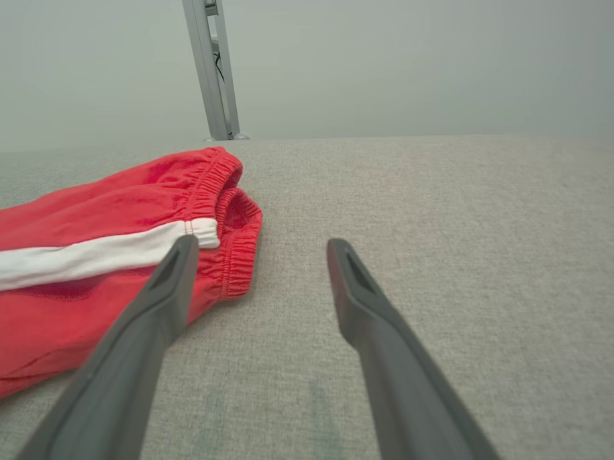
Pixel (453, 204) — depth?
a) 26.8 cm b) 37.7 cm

a) 26.8 cm

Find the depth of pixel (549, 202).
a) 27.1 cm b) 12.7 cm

a) 27.1 cm

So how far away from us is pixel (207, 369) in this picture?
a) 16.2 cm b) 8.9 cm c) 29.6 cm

a) 16.2 cm

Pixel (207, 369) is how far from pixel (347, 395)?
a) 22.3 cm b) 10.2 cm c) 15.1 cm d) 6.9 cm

d) 6.9 cm

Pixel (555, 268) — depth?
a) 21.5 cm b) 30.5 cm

a) 21.5 cm

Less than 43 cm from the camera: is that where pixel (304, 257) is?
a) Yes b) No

a) Yes

